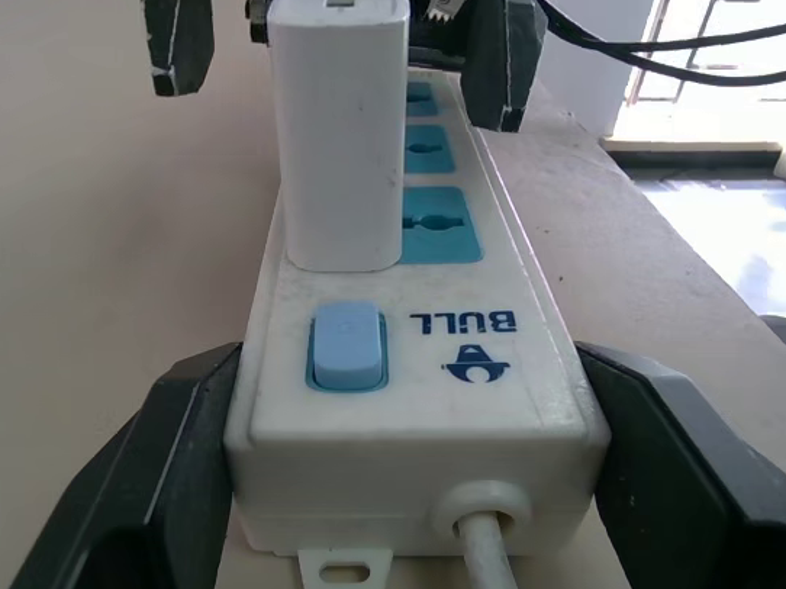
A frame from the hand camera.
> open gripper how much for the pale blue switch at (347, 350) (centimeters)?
1.1 centimeters
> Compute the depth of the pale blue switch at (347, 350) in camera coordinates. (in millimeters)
90 millimeters
